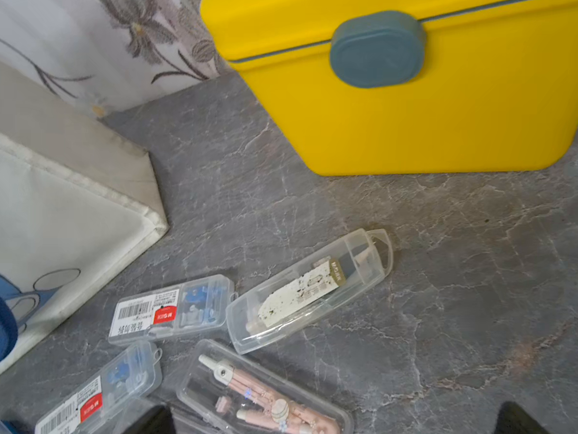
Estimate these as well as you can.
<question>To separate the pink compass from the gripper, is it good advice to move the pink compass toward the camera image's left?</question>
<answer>yes</answer>
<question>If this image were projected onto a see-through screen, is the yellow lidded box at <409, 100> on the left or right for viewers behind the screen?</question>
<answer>left</answer>
